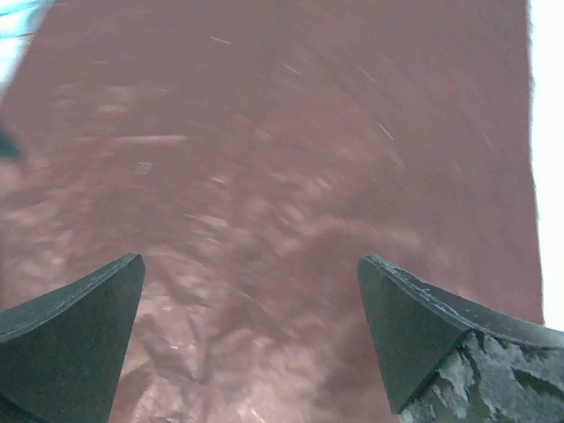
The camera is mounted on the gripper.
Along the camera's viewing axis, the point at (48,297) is 3.7 inches out.
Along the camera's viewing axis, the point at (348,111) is 15.0 inches out.
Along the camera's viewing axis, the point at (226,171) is 14.9 inches out.
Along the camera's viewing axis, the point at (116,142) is 16.0 inches out.
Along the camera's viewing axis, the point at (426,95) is 14.9 inches out.
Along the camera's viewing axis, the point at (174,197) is 14.9 inches out.
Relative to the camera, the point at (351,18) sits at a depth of 16.3 inches.
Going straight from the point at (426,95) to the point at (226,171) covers 8.1 inches.
